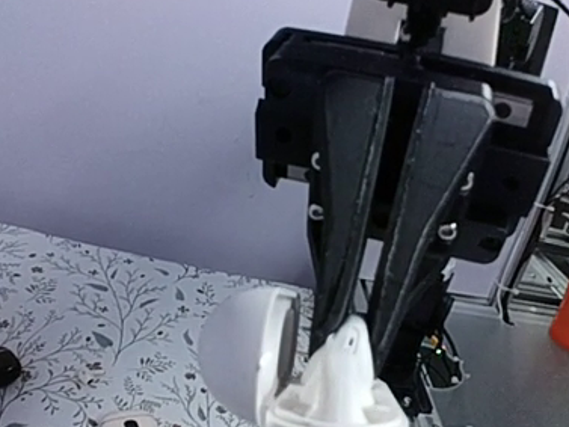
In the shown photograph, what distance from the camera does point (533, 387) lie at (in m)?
0.627

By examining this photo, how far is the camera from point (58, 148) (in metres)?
0.734

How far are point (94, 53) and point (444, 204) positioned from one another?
0.680m

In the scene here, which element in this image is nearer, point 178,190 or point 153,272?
point 153,272

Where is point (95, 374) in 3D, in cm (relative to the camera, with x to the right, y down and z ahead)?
(-19.8, 16.6, 49.5)

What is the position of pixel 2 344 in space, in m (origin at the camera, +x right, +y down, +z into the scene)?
(-0.308, 0.140, 0.491)

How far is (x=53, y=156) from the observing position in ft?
2.422

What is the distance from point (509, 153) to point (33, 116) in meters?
0.732

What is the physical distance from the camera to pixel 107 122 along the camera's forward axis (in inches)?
28.39

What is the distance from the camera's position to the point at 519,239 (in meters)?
0.792

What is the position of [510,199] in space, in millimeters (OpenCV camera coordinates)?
(78, -5, 167)

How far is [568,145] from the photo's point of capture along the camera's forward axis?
0.722m

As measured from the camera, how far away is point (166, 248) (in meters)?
0.793

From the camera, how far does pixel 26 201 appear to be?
76.5cm

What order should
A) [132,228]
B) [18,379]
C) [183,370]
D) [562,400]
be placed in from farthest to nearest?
[132,228] → [562,400] → [183,370] → [18,379]

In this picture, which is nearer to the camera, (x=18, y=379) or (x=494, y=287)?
(x=18, y=379)

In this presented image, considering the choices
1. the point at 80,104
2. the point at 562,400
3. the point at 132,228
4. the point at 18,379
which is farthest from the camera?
the point at 132,228

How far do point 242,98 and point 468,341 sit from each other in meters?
0.483

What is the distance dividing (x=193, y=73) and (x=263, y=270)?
1.051ft

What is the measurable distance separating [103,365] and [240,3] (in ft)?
1.600

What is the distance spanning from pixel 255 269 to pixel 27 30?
20.03 inches

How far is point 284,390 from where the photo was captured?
0.268ft

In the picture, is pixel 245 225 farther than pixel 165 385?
Yes
